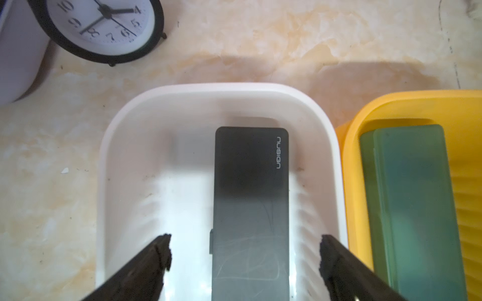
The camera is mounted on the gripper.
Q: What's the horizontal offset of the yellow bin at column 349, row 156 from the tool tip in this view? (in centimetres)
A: 7.4 cm to the right
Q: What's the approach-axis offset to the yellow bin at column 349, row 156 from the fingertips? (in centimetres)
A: 4.2 cm
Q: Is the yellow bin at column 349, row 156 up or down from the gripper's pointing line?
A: up
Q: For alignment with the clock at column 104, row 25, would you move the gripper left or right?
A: left
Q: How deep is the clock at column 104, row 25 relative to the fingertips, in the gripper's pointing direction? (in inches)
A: 4.4 in
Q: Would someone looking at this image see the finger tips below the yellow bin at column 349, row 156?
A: yes
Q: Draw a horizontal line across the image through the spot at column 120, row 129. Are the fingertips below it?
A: yes
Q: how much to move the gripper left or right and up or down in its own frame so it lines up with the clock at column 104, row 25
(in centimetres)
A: 11.9 cm to the left and 11.1 cm up
